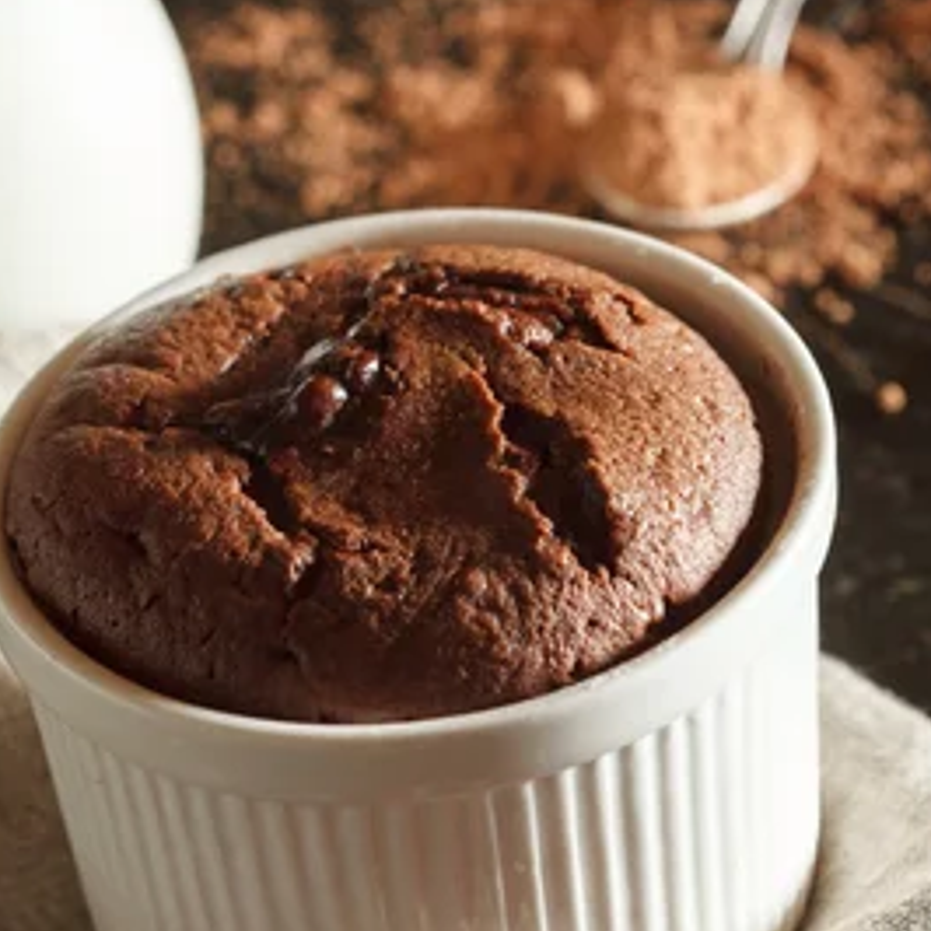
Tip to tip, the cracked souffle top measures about 0.076 meters.
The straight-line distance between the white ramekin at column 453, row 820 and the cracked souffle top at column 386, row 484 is 0.035 meters.
